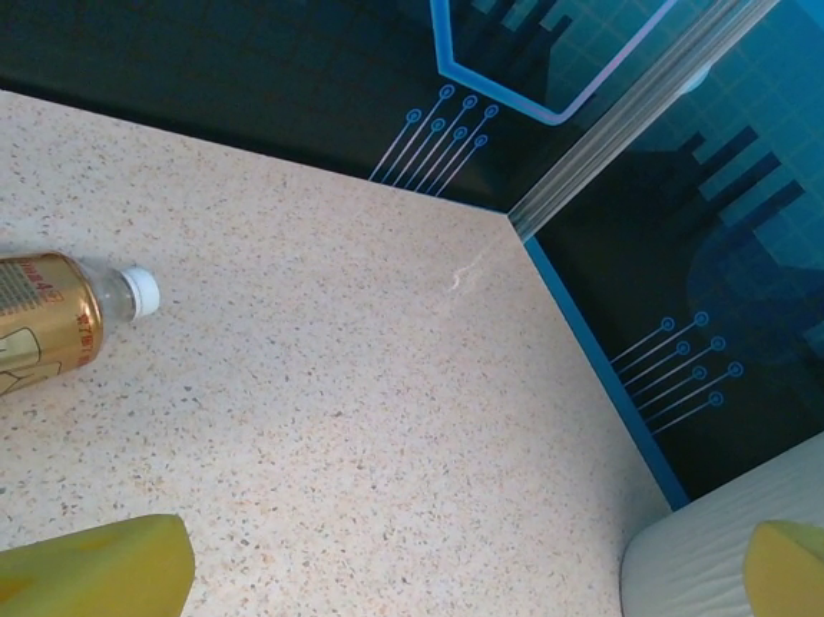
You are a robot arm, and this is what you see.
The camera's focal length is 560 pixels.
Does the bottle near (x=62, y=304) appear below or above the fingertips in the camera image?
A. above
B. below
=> A
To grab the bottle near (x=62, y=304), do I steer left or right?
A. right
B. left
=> B
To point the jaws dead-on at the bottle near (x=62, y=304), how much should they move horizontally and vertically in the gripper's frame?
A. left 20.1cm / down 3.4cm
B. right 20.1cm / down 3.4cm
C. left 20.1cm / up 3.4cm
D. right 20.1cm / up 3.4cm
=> A
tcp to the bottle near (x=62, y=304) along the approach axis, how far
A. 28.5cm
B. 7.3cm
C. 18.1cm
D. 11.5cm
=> C
